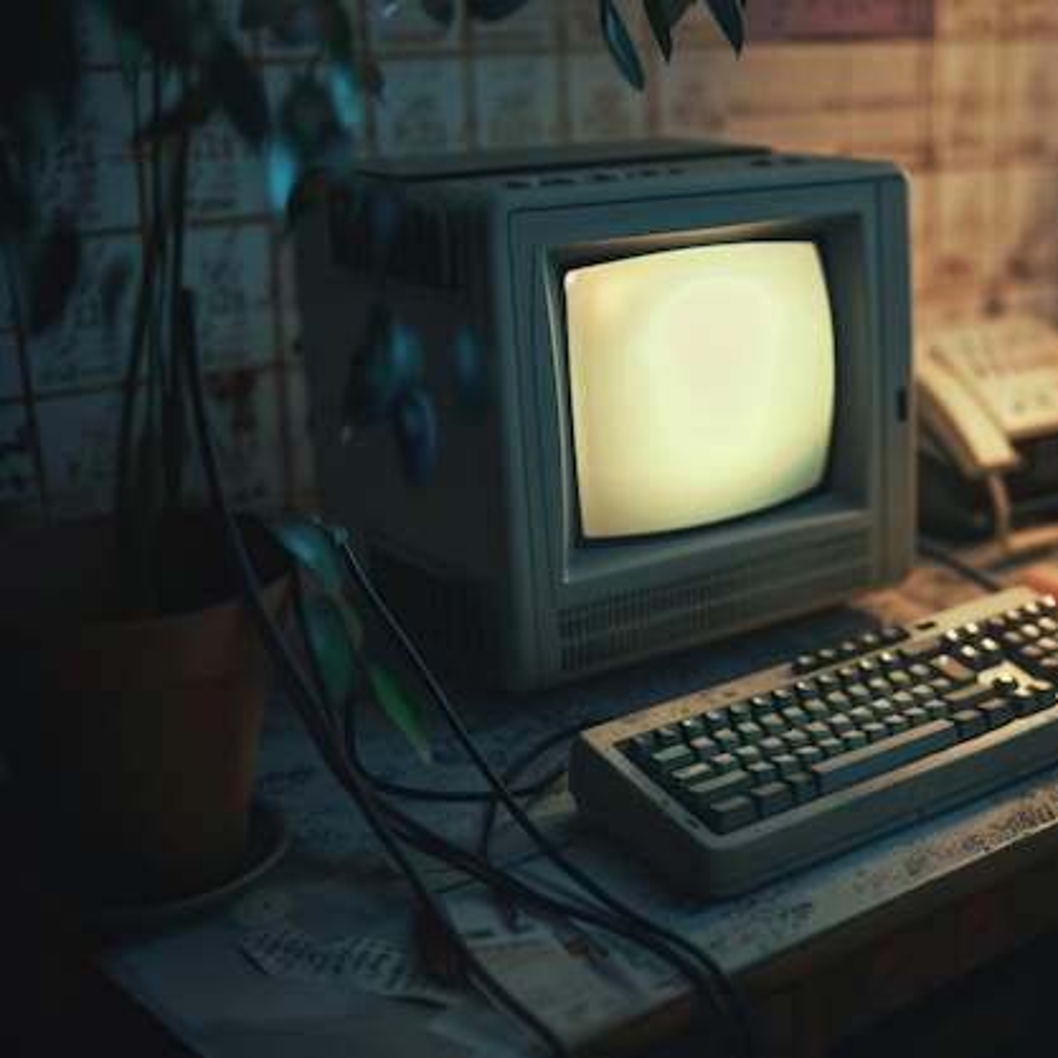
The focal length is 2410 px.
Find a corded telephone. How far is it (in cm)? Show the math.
Pixel: (1008, 424)
Edge pixels: (970, 536), (1044, 320)
Span in pixels = sqrt((1044 - 970)^2 + (536 - 320)^2) = 228 px
Physical span: about 19.6 cm
Distance from the camera = focal length * physical span / span in pixels = 2410 * 19.6 / 228 = 207.2 cm
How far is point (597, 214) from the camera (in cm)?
161.5
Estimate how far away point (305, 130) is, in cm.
131.4
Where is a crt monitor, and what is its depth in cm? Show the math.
Pixel: (622, 394)
Edge pixels: (313, 419), (907, 374)
Span in pixels = sqrt((907 - 313)^2 + (419 - 374)^2) = 596 px
Physical span: about 42.0 cm
Distance from the camera = focal length * physical span / span in pixels = 2410 * 42.0 / 596 = 169.8 cm
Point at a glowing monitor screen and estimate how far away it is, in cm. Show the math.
Pixel: (698, 384)
Edge pixels: (610, 539), (780, 242)
Span in pixels = sqrt((780 - 610)^2 + (539 - 242)^2) = 342 px
Physical span: about 24.5 cm
Distance from the camera = focal length * physical span / span in pixels = 2410 * 24.5 / 342 = 172.6 cm
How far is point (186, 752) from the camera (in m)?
1.43
